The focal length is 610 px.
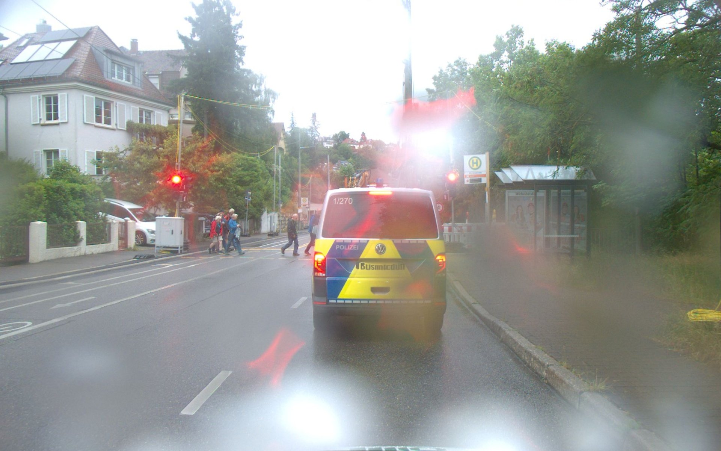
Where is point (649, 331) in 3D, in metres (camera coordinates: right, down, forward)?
(3.71, 1.37, 7.93)

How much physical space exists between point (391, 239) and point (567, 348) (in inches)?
98.2

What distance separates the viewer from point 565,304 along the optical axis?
10266 mm

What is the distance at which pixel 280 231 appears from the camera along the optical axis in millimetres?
47193

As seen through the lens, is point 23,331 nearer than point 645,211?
Yes

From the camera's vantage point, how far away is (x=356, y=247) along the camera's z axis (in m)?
7.91

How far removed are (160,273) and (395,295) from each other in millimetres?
10194

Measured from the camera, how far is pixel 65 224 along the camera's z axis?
64.5 ft

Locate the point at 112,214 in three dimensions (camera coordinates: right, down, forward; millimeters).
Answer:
(-11643, -302, 27777)

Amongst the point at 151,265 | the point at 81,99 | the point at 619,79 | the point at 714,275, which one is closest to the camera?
the point at 714,275

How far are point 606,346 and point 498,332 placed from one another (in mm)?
1865

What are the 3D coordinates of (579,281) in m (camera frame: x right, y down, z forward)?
(4.50, 1.20, 12.81)

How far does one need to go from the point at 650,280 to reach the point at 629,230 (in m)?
12.4

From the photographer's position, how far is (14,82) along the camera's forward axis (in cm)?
3592

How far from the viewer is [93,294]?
1172 cm

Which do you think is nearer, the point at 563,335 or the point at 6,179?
the point at 563,335

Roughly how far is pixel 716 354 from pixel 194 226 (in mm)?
28191

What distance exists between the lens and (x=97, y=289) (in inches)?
489

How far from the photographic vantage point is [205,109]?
46.5 metres

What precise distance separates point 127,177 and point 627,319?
25927 millimetres

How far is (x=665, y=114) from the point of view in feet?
47.6

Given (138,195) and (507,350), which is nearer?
(507,350)

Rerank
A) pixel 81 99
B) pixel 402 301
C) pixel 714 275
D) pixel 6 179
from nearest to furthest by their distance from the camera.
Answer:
1. pixel 402 301
2. pixel 714 275
3. pixel 6 179
4. pixel 81 99
